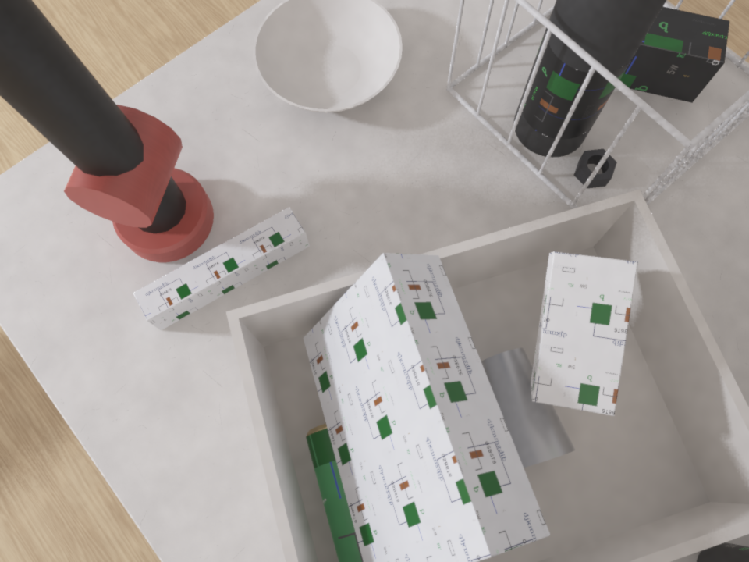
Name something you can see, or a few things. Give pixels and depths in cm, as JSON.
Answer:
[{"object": "box", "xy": [583, 332], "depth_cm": 48.7}]

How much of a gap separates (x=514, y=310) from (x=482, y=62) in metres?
0.32

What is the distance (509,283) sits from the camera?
0.66 metres

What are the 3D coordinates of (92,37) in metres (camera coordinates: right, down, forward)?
(-0.855, -0.737, 1.827)

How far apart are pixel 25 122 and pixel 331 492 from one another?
166.2 cm

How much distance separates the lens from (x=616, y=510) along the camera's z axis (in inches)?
23.17

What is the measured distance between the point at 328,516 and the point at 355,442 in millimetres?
88

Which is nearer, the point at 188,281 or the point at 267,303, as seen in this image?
the point at 267,303

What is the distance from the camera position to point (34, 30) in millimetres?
400

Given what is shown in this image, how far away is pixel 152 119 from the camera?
559mm

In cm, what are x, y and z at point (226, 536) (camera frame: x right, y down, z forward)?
(-14.4, 25.0, 58.9)

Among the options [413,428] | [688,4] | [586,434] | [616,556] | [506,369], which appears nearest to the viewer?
[413,428]

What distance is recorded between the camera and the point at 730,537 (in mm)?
472

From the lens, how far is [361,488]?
1.679ft

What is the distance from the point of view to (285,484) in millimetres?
519

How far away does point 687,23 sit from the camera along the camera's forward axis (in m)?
0.68

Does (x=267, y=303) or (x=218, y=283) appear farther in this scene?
(x=218, y=283)

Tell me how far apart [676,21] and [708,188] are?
19.3 cm
